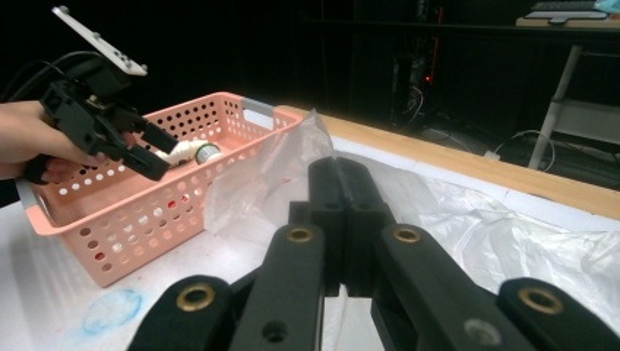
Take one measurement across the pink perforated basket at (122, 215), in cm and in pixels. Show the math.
Real size ≈ 28.4 cm
Edges: (60, 237), (291, 111)
Apparent size = sqrt((291 - 60)^2 + (237 - 111)^2) = 263 px
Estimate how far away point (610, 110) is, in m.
1.266
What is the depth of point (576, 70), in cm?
126.9
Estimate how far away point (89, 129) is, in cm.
28.9
